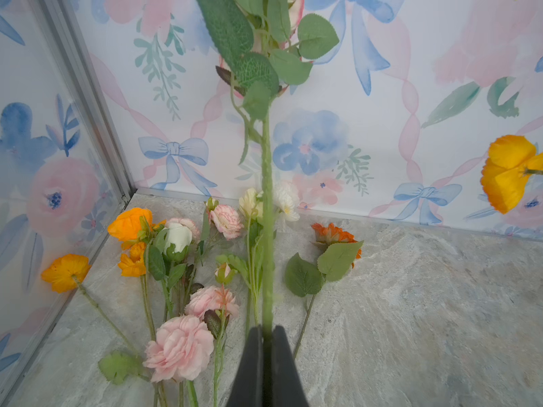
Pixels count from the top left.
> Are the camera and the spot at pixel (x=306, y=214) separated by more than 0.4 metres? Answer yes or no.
yes
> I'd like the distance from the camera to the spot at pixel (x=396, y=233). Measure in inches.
21.2 inches
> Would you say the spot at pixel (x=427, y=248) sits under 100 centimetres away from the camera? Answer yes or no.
yes
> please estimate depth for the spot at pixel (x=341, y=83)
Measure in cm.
38.8 centimetres
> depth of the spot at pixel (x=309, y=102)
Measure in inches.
16.1 inches
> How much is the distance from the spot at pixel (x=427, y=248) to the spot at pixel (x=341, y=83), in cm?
39.0 centimetres
